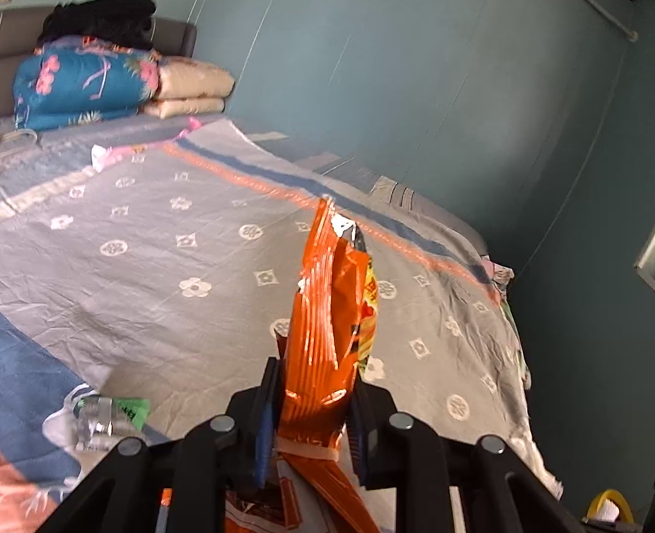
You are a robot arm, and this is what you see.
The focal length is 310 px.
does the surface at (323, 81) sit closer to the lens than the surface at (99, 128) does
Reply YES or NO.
NO

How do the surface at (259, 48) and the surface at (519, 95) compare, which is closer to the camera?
the surface at (519, 95)

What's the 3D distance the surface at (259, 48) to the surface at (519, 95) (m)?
1.5 metres

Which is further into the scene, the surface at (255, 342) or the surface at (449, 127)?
the surface at (449, 127)

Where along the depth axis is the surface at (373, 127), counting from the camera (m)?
1.5 metres

